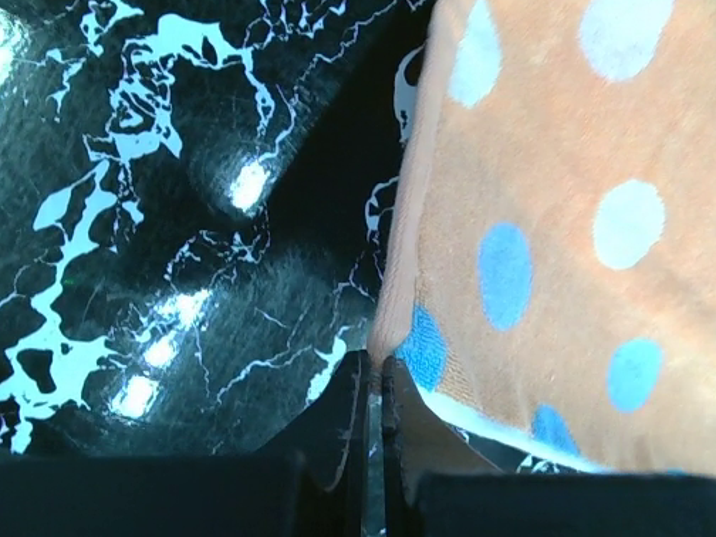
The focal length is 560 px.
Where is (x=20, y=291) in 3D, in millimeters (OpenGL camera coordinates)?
(-107, -8, -180)

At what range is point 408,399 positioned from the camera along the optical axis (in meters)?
0.108

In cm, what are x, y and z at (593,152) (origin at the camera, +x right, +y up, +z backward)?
(10.2, 5.0, -23.8)

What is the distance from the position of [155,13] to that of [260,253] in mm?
83

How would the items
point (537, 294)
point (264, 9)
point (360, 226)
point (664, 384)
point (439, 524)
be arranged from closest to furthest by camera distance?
point (439, 524)
point (264, 9)
point (360, 226)
point (537, 294)
point (664, 384)

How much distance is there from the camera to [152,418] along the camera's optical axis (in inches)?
8.19

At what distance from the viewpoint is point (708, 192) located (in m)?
0.266

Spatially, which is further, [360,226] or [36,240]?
[360,226]

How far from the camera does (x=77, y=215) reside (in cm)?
18.0

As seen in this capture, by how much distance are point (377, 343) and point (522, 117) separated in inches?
4.91

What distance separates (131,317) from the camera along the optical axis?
195mm

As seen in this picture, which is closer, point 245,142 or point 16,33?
point 16,33

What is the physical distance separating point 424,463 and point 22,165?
0.156 metres

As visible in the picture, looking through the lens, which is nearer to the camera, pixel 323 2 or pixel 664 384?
pixel 323 2

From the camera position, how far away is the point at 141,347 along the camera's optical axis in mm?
199

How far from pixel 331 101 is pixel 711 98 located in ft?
0.602

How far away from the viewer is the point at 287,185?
202 mm

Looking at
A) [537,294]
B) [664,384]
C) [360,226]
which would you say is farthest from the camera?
[664,384]

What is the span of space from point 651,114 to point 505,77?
0.261 feet

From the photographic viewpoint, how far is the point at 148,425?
0.684 ft

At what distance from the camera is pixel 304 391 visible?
0.229 metres

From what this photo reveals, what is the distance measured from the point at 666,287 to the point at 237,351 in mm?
208

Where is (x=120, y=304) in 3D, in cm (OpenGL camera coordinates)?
(-8.1, -1.3, -19.3)
